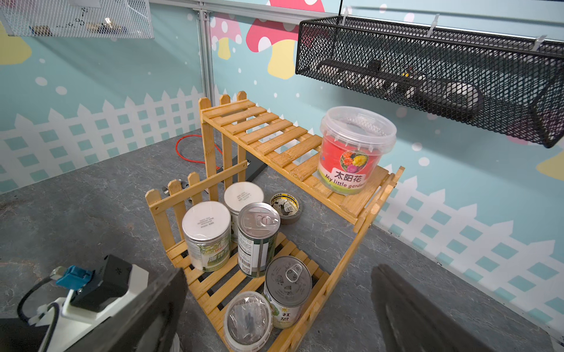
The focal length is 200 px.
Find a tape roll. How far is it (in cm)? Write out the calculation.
Position in the image: (286, 203)
Endpoints: (279, 191), (296, 221)
Size in the image = sqrt((296 - 279)^2 + (221 - 191)^2) = 34 px
Real size ≈ 10.2 cm
Distance = focal length * real size / size in the image = 200 * 10.2 / 34 = 60.0 cm
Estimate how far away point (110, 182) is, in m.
0.562
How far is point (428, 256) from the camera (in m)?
0.532
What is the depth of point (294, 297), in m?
0.298
